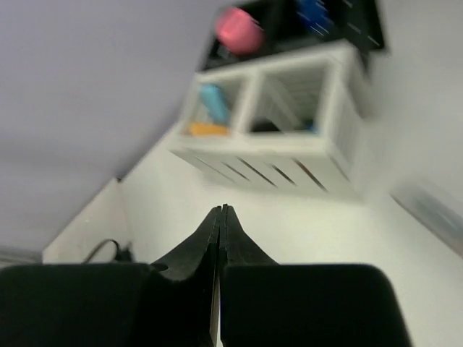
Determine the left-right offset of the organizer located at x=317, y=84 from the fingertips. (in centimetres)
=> right: 8.8 centimeters
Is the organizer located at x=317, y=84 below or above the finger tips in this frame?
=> above
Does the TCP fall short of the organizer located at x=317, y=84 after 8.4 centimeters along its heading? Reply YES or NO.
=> YES
